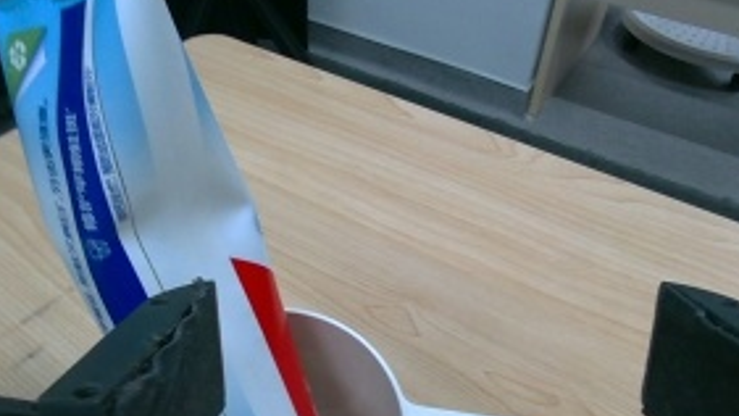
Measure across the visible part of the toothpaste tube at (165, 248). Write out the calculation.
Physical size ≈ 4.3 cm
Endpoints: (79, 286), (253, 211)
Apparent size = √((253 − 79)² + (286 − 211)²) = 189 px
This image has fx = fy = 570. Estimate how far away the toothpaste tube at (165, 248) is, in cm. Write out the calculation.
Distance = focal length × physical size ÷ apparent size = 570 × 4.3 ÷ 189 = 13.0 cm
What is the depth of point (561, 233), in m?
0.34
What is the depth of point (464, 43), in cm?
153.6
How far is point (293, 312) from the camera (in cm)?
17.1
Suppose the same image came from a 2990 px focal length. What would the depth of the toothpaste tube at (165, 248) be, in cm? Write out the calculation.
Distance = focal length × physical size ÷ apparent size = 2990 × 4.3 ÷ 189 = 68.0 cm
